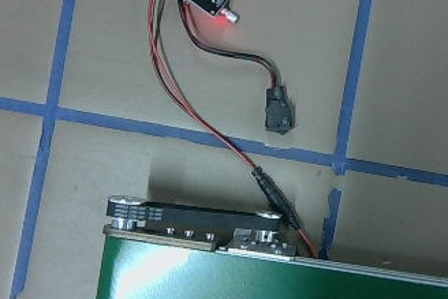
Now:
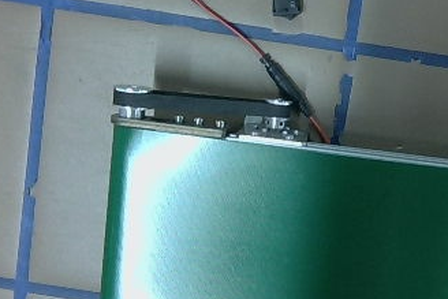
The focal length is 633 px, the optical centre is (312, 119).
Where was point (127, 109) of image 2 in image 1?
[120, 221]
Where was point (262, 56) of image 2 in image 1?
[254, 169]
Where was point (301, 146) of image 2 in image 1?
[288, 260]
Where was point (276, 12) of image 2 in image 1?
[269, 128]
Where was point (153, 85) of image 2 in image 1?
[146, 196]
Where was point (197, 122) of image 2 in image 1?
[187, 234]
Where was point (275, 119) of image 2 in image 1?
[264, 232]
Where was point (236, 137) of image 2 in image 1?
[225, 250]
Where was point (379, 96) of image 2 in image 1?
[366, 210]
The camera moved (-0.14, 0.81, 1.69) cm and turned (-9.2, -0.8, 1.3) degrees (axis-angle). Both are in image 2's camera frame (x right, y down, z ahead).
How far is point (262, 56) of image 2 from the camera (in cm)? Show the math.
Match in image 1: (254, 169)
Lens distortion: small
Corrected for the turn = (254, 169) rotated by (9.2, 0.8, -1.3) degrees = (263, 68)
Parallax in y = 68 - 56 = 12 px
Pixels from centre = 68 - 119 = -51 px
Depth = (focal length × move down - pixels from centre × move ahead) / parallax = (633 × 0.81 - (-51) × 1.69) / 12 = (512.73 - (-86.19)) / 12 = 598.92 / 12 = 49.9 cm
